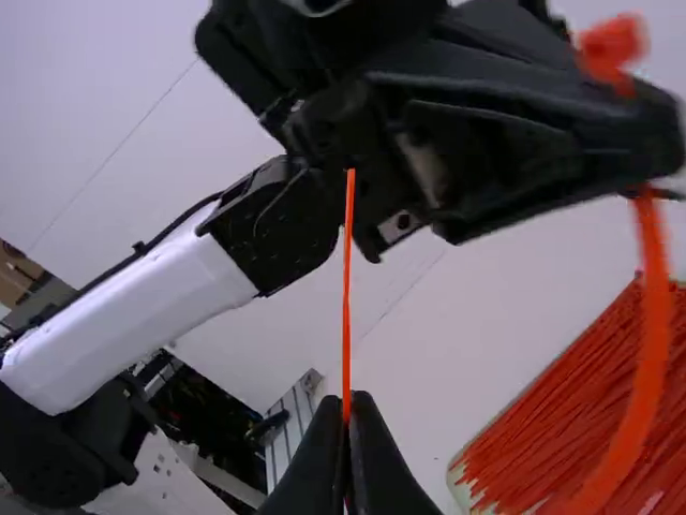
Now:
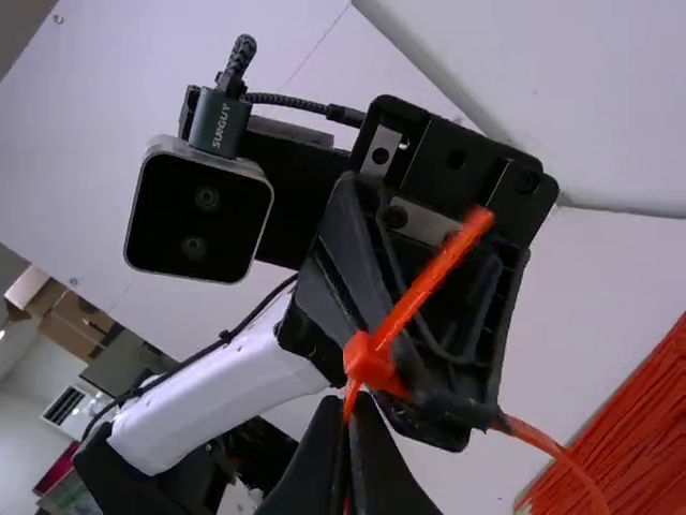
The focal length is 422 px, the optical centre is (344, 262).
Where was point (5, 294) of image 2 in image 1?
out of view
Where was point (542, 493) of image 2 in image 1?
[478, 453]
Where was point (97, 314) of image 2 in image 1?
[24, 261]
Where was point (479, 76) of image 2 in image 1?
hidden
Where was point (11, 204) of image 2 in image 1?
out of view
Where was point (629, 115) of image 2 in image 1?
hidden
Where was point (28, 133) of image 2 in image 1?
out of view
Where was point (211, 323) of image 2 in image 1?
hidden
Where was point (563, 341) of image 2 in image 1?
[510, 308]
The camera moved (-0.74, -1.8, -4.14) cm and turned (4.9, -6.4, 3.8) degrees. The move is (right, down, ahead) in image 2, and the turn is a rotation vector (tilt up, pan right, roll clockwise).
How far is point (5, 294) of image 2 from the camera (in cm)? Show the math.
In image 1: out of view, so can't triangulate
Depth by eye ≈ 257.7 cm
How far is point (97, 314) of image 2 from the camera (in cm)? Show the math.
In image 1: (24, 261)
Lens distortion: small
Corrected for the turn = (24, 261) rotated by (-4.9, 6.4, -3.8) degrees = (93, 314)
Disparity in x = 93 - 97 = -4 px, too small to triangulate
Depth by eye ≈ 263.8 cm
